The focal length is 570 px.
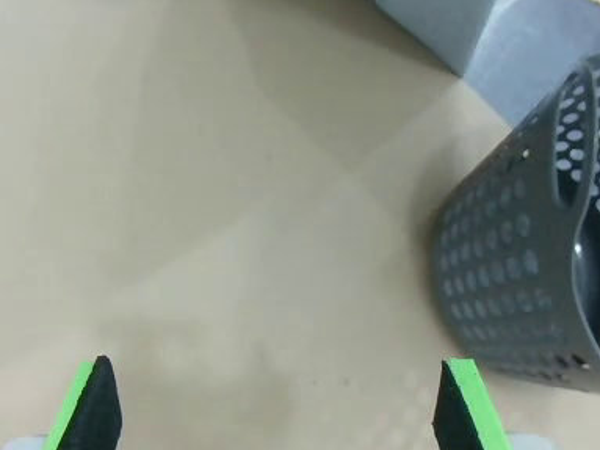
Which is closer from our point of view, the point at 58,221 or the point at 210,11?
the point at 58,221

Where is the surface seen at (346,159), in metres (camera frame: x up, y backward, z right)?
(0.056, -0.483, 0.040)

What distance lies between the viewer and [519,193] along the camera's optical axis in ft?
1.060

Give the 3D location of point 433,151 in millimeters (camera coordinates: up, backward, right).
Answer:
(67, -508, 122)

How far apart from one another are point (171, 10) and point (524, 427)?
0.494 meters

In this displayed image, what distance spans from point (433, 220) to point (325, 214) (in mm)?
100

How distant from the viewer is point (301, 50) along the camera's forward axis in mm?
497

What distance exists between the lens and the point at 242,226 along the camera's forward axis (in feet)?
1.463

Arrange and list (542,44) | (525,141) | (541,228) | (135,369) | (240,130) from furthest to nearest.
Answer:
(542,44) > (240,130) > (135,369) > (525,141) > (541,228)

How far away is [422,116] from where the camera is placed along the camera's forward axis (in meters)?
0.513

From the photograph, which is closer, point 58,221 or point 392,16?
point 58,221

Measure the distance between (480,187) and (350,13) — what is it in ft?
0.767

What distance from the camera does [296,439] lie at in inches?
16.49

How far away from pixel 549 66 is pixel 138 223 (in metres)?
1.663

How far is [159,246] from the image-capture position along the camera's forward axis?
426mm

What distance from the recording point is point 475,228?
14.88 inches

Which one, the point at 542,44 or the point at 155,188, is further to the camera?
the point at 542,44

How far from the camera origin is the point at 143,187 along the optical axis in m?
0.433

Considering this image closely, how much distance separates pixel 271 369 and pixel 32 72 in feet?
1.029

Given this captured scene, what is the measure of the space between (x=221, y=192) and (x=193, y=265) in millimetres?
64

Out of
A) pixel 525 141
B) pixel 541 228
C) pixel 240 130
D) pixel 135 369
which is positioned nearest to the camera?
pixel 541 228

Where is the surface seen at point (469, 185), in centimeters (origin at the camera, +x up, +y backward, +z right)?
(3.0, -42.1, 13.0)

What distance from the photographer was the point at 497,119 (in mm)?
537
